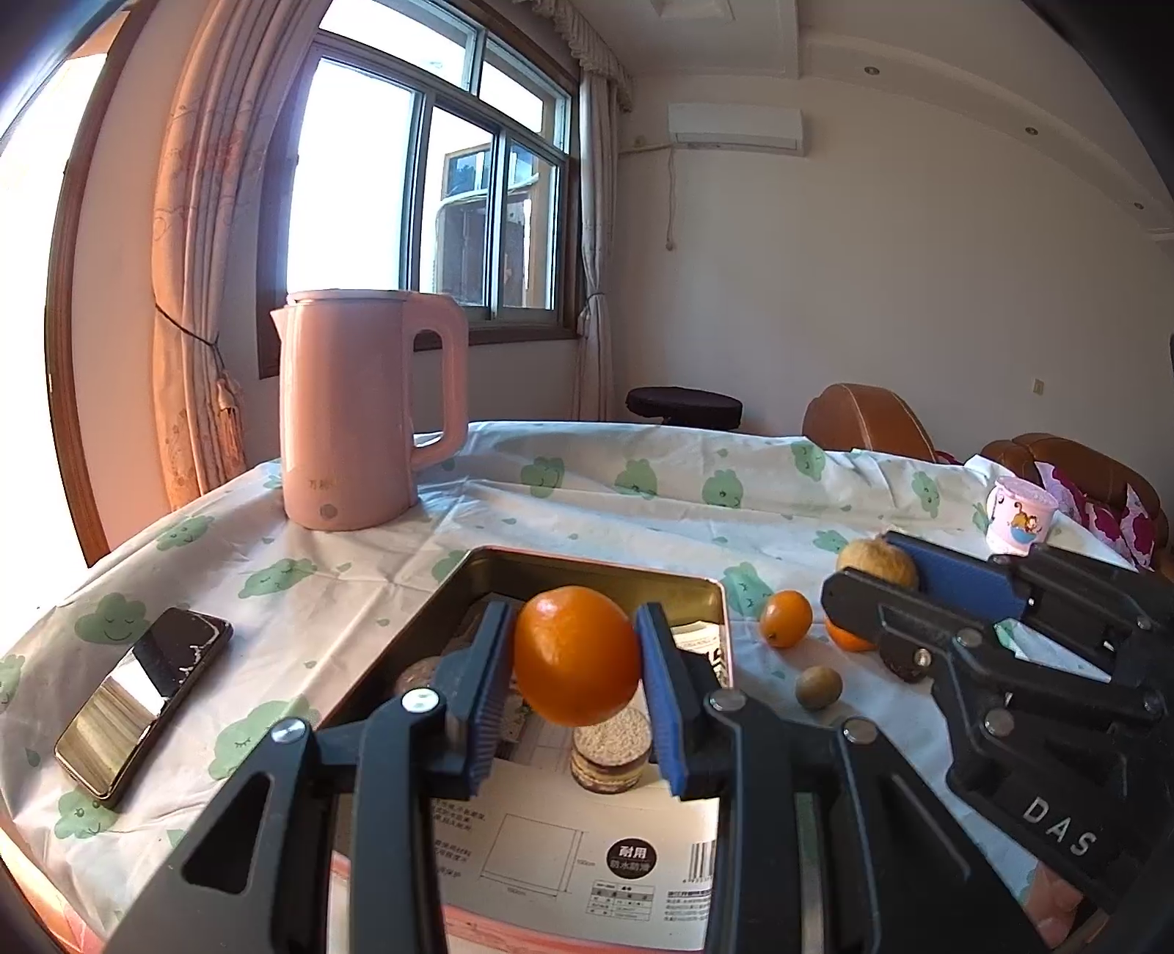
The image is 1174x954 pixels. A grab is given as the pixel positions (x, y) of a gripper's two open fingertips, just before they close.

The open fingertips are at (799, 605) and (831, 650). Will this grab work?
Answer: No

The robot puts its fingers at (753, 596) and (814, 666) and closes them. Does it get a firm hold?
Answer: Yes

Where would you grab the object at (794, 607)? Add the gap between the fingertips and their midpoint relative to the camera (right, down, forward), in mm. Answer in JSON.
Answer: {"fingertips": [[761, 597], [808, 666]], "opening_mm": 74, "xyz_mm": [133, 81, 257]}

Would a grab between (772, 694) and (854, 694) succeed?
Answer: Yes

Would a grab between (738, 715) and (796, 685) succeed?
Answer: No

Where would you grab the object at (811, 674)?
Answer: [[781, 697], [847, 693]]

